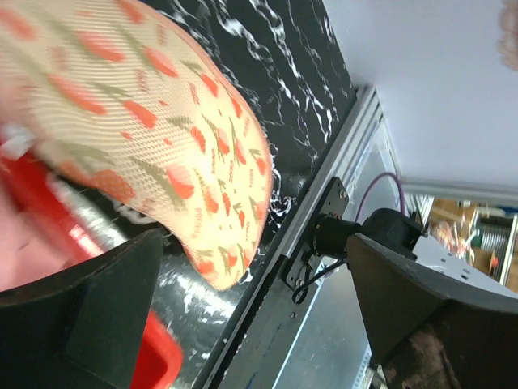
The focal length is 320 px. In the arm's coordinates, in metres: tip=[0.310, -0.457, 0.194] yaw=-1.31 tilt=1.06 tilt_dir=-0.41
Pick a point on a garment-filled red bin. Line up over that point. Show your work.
Garment-filled red bin: at (24, 176)
Spot straight below the gripper: (102, 203)
Error right in the image ≈ -0.068 m
Error up in the image ≈ 0.028 m
Image right, in the arm's axes = (cos(yaw), sin(yaw)) = (cos(-1.31), sin(-1.31)) = (0.258, -0.966)
Image up, in the arm's axes = (-sin(yaw), cos(yaw)) = (0.966, 0.258)
Move = error right × image right + error up × image up = -0.068 × (0.258, -0.966) + 0.028 × (0.966, 0.258) = (0.010, 0.073) m
Target = tip + move = (0.310, -0.457) + (0.010, 0.073) = (0.320, -0.384) m
Distance to move = √(0.010² + 0.073²) = 0.074 m
Lined up before the move (within 0.02 m)? 0.074 ≥ 0.02, so no
